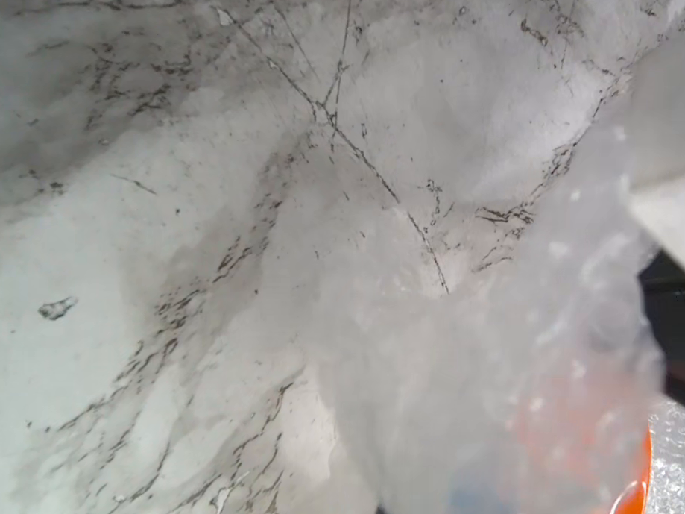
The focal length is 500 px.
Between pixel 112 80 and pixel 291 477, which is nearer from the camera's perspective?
pixel 112 80

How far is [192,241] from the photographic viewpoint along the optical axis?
0.161 m

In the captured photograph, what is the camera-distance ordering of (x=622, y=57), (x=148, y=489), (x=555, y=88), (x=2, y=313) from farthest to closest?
1. (x=622, y=57)
2. (x=555, y=88)
3. (x=148, y=489)
4. (x=2, y=313)

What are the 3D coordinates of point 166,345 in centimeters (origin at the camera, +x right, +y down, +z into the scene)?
(-5.2, 2.5, 16.1)

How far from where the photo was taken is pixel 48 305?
14.6cm

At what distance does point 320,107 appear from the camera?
0.174m

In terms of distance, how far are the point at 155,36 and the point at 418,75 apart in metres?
0.094

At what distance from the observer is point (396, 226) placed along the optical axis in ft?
0.638

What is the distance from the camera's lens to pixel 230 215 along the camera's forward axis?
16.5 centimetres

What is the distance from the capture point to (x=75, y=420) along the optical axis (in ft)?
0.501

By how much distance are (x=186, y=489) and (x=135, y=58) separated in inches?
4.89

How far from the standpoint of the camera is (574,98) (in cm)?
23.5

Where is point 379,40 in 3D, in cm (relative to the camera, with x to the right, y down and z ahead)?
(1.5, -7.5, 18.1)

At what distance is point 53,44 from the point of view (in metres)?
0.138

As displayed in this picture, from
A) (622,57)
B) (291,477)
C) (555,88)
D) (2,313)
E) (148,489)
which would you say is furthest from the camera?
(622,57)

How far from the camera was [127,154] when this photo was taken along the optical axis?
15.0cm

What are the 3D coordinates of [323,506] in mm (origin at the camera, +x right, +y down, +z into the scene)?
(-6, 87, 194)

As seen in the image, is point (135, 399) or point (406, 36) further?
point (406, 36)

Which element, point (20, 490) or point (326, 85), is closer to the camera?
point (20, 490)

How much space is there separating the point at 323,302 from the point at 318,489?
2.59 inches

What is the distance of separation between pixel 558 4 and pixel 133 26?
7.34 inches

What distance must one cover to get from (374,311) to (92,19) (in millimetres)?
125

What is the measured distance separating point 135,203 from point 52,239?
0.072 ft
